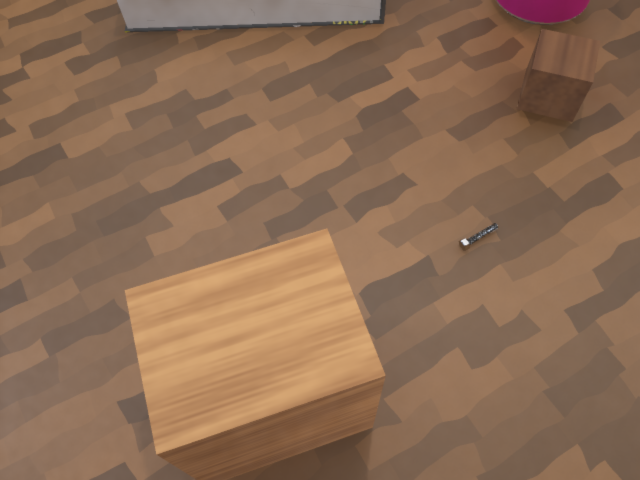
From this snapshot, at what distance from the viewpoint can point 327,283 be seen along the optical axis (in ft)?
0.58

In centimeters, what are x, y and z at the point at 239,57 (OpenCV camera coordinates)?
(-4.3, -9.7, 31.8)

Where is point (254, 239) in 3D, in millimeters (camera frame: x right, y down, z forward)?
(-29, 0, 264)

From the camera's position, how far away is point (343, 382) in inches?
6.40

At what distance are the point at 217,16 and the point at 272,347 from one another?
0.725 feet

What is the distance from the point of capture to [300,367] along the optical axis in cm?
16.5

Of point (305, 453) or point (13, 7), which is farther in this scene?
point (13, 7)

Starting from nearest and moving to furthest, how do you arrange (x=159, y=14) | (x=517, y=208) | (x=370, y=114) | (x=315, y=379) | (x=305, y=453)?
(x=315, y=379)
(x=305, y=453)
(x=517, y=208)
(x=370, y=114)
(x=159, y=14)

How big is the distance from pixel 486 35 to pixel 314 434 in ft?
0.76

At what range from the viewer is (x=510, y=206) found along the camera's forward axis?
0.27 meters

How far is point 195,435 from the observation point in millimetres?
157

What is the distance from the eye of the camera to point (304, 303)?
0.17 m

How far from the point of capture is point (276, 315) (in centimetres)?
17.3

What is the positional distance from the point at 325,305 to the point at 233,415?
0.04 m

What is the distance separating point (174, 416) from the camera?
0.523 feet

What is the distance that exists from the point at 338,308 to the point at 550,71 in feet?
0.56

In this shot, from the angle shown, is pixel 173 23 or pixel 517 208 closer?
pixel 517 208
